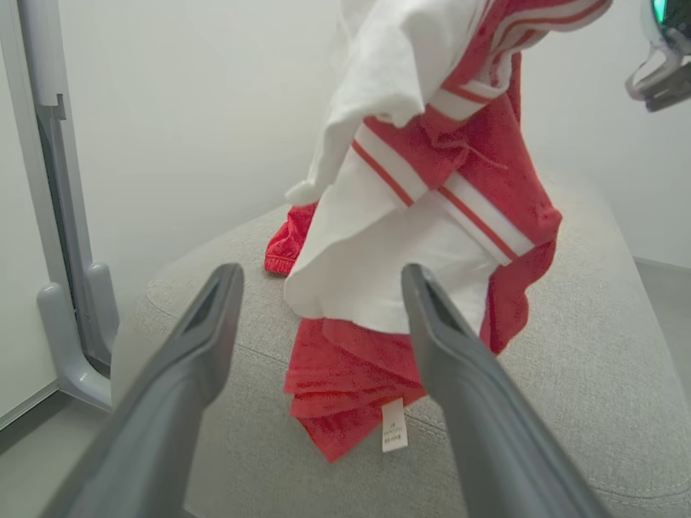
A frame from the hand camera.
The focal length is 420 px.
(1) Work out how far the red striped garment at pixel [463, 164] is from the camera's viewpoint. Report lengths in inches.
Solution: 7.3
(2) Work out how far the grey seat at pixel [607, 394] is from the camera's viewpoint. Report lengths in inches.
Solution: 12.7
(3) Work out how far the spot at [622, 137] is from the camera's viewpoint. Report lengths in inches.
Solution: 44.6
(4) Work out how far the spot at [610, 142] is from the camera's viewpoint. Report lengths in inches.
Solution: 45.1
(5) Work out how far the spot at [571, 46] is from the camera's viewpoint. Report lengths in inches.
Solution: 41.7
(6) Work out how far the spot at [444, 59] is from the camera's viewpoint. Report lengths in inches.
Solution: 5.0
